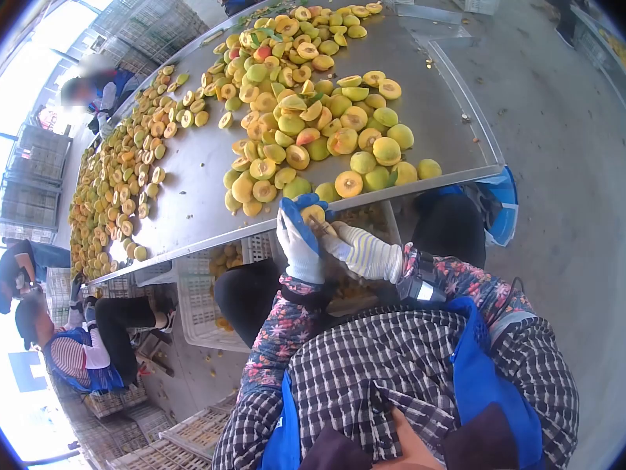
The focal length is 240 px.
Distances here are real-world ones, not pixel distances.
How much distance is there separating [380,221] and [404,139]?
31.9 cm

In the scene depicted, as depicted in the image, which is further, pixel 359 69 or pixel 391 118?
pixel 359 69

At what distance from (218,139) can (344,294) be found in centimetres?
61.4

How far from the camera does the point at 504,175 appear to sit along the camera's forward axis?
19.79 inches

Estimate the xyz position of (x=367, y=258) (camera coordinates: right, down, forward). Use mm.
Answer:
(77, 33, 333)

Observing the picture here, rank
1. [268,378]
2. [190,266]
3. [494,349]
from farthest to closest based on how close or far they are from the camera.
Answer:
[190,266] > [268,378] > [494,349]

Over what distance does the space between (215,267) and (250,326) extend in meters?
0.584

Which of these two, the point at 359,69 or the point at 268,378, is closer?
the point at 268,378

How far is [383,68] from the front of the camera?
53.6 cm

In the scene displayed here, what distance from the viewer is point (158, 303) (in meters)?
1.094

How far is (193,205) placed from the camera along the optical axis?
661mm

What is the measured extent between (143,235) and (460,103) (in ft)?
3.627

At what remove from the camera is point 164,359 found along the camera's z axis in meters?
1.173

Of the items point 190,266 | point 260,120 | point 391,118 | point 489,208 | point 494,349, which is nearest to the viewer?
point 494,349

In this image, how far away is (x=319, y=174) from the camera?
0.559 meters

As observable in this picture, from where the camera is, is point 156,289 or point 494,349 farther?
point 156,289

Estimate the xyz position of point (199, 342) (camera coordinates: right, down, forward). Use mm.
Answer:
(-430, 399, 766)

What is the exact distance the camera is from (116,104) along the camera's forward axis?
1.081 metres

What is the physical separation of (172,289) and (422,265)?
4.344ft

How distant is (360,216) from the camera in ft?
2.592

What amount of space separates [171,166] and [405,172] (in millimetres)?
767

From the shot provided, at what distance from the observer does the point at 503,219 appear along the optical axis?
557 mm

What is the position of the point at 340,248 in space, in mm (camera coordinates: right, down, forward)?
(40, 20, 351)
